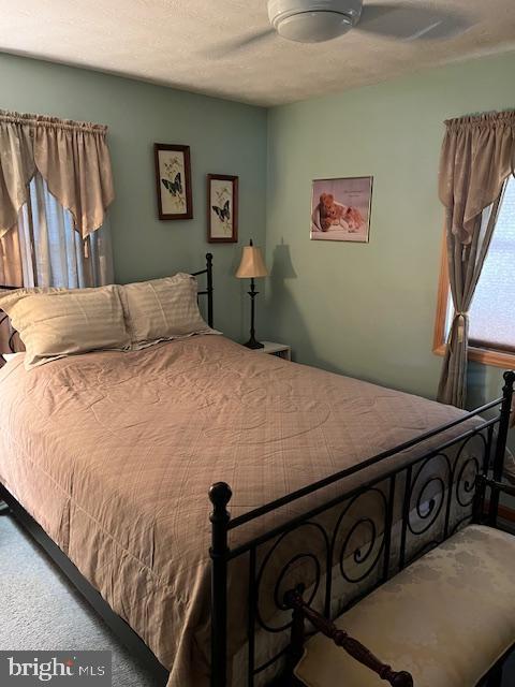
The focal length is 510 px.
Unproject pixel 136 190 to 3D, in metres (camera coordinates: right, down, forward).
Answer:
(-0.80, -1.01, 3.35)

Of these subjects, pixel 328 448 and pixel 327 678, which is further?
pixel 328 448

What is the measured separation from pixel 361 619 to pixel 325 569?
159 mm

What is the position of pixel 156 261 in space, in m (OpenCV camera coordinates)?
(-0.71, -0.57, 3.52)

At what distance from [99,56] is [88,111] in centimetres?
38

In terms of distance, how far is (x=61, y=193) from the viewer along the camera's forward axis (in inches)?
116

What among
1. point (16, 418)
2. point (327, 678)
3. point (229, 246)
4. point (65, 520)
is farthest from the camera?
point (229, 246)

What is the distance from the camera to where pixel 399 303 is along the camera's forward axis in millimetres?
3340

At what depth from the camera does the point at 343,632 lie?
1232mm

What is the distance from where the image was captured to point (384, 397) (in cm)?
237

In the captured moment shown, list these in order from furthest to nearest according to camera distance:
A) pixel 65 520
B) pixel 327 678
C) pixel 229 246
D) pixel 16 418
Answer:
pixel 229 246
pixel 16 418
pixel 65 520
pixel 327 678

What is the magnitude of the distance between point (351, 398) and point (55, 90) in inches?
94.3

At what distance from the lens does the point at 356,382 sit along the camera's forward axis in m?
2.62

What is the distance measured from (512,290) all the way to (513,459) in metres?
1.00

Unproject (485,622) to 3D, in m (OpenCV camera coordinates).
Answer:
(0.63, 0.77, 1.40)

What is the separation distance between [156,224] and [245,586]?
2706 mm

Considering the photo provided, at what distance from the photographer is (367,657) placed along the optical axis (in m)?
1.17

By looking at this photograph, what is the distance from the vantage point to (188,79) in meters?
3.16

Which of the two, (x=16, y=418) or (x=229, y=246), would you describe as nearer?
(x=16, y=418)

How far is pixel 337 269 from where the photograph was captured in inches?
145

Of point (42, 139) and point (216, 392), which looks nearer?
point (216, 392)

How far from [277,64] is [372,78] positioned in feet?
2.19

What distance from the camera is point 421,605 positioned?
1446mm
